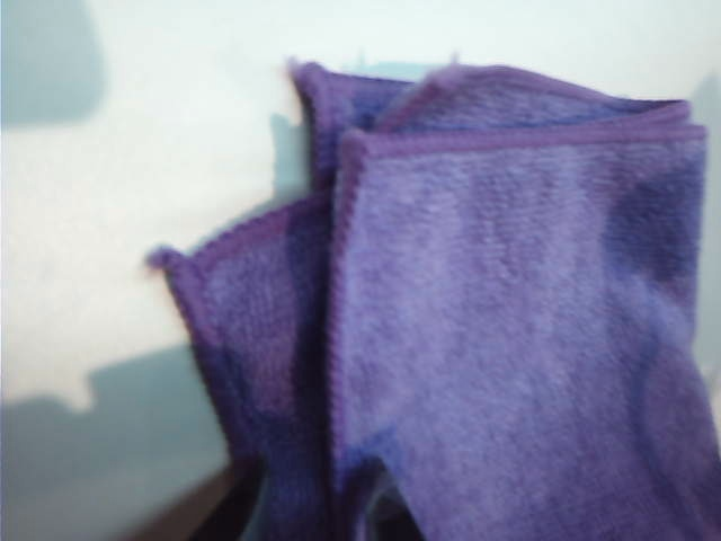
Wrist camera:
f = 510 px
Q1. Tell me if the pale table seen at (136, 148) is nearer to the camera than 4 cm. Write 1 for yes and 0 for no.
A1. 0

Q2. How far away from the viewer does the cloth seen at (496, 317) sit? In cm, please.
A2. 13.8

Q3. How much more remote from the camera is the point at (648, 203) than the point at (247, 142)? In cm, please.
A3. 6.1

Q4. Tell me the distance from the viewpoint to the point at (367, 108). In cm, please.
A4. 11.4

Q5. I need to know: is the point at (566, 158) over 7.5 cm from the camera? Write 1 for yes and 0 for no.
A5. 1

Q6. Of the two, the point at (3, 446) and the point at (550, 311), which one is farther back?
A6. point at (550, 311)

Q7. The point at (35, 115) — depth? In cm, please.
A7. 8.2

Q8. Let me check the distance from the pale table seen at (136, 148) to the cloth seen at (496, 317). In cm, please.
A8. 9.5

